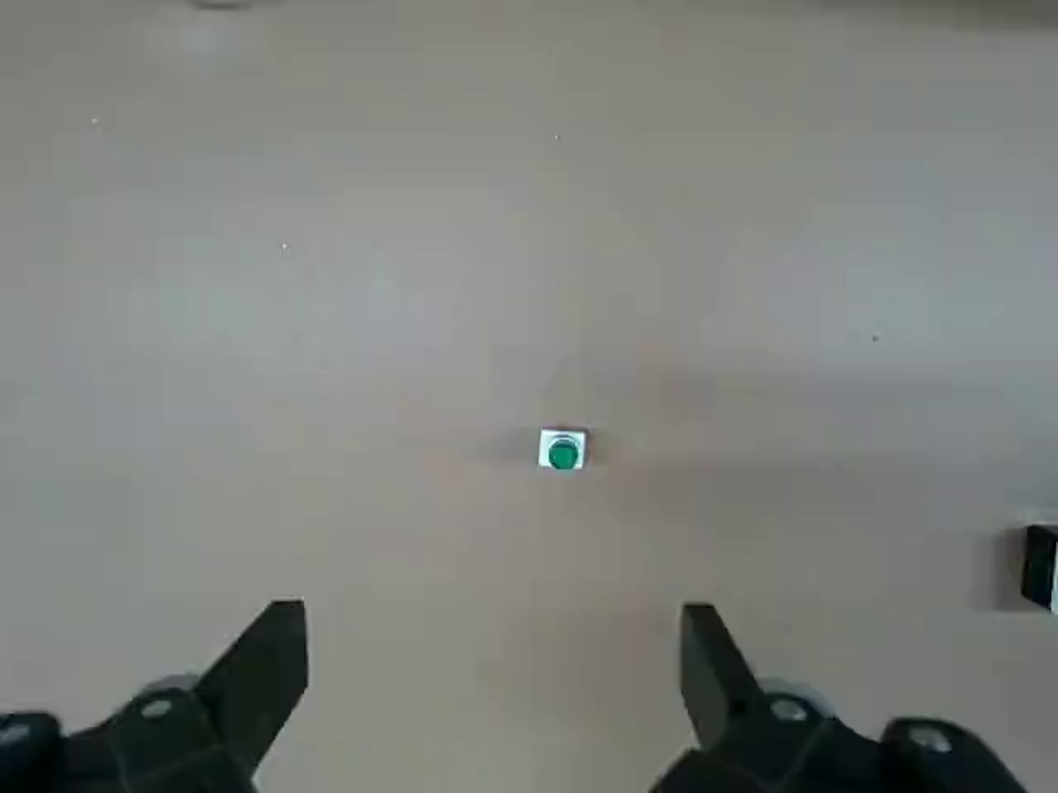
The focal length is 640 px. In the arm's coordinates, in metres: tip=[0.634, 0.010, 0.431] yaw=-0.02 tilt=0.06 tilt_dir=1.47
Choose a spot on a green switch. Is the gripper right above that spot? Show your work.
Green switch: pixel (562, 453)
Spot straight below the gripper: (528, 430)
Error right in the picture ≈ 0.028 m
Error up in the picture ≈ -0.011 m
Picture right, in the arm's axes = (cos(yaw), sin(yaw)) = (cos(-0.02), sin(-0.02)) = (1.000, -0.020)
Picture up, in the arm's axes = (-sin(yaw), cos(yaw)) = (0.020, 1.000)
Move = error right × picture right + error up × picture up = 0.028 × (1.000, -0.020) + (-0.011) × (0.020, 1.000) = (0.028, -0.012) m
Target = tip + move = (0.634, 0.010) + (0.028, -0.012) = (0.662, -0.002) m
Length of the move = √(0.028² + (-0.012)²) = 0.030 m
Lined up (within 0.02 m)? 0.030 ≥ 0.02, so no
